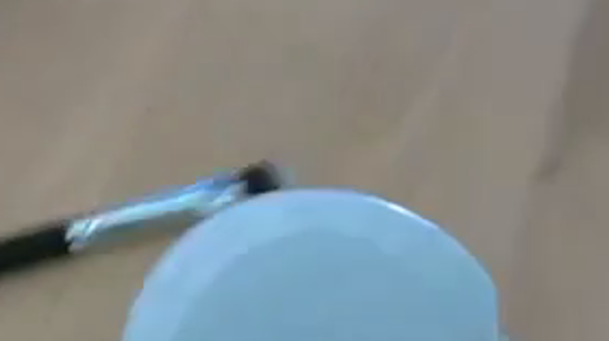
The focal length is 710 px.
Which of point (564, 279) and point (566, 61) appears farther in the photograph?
point (566, 61)

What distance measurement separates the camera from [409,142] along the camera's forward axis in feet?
0.601

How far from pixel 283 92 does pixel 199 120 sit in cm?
2.3

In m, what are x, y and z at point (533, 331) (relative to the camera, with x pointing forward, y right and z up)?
(0.169, 0.052, -0.037)

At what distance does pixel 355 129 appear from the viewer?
182mm

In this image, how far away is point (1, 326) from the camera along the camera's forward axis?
0.146 metres

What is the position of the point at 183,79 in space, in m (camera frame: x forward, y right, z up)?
(0.179, -0.031, 0.023)

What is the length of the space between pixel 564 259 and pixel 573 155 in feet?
0.092

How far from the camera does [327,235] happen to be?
6.1 centimetres

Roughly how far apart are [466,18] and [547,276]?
0.072 metres

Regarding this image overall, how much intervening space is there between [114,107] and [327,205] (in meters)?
0.123

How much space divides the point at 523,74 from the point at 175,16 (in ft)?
0.301

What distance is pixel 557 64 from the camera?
7.90 inches

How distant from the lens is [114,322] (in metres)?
0.152

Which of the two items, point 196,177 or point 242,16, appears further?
point 242,16

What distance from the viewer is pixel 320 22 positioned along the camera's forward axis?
19.3cm

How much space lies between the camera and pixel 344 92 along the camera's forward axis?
0.186 meters

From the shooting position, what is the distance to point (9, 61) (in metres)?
0.173

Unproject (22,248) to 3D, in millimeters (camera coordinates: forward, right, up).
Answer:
(151, -64, -17)

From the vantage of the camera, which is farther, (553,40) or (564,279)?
(553,40)

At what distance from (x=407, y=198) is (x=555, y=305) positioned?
4.2 centimetres
